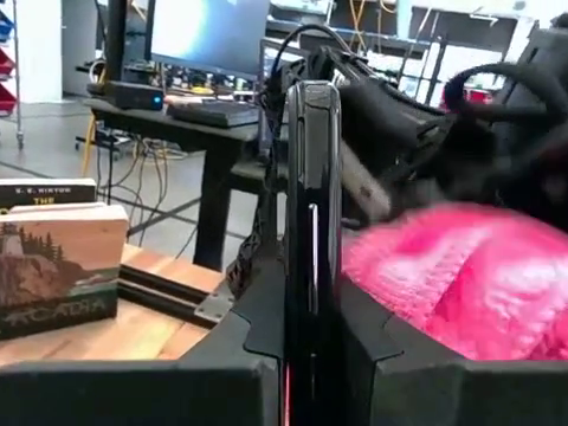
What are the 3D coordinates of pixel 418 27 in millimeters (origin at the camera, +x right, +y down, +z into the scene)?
(1522, -2106, 4420)

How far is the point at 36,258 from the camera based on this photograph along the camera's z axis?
48.9 centimetres

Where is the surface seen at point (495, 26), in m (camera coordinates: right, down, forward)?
(2.327, -2.059, 4.314)

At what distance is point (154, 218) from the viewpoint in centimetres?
317.6

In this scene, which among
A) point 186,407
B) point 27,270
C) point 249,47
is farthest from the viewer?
point 249,47

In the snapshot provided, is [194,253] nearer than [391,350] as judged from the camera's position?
No

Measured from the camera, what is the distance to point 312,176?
3.14 inches

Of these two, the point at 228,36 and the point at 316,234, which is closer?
the point at 316,234

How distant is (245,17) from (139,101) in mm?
498

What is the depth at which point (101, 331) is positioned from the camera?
0.600 m

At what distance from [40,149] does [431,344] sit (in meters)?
5.089

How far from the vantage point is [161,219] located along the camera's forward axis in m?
3.188

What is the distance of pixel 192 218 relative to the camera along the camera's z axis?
3.323 m

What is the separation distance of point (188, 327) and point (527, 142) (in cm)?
58.9

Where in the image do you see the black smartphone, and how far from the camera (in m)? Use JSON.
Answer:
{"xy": [309, 202], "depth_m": 0.079}

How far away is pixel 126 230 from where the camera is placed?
526 millimetres

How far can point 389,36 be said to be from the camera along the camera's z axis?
4.391 meters

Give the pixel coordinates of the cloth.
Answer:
[478,284]

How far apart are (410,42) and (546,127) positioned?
15.627 feet
